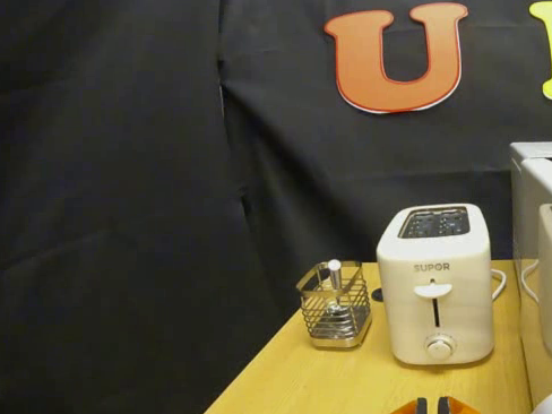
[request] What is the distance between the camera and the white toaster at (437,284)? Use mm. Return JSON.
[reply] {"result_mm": 297}
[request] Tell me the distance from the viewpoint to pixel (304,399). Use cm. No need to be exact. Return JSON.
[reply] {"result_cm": 33}
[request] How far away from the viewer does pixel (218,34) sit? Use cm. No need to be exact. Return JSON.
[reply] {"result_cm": 77}
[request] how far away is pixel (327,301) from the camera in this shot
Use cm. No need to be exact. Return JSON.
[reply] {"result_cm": 42}
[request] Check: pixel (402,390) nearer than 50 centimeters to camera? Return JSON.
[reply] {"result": true}
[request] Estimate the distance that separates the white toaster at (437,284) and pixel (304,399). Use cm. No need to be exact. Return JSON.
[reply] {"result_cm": 20}
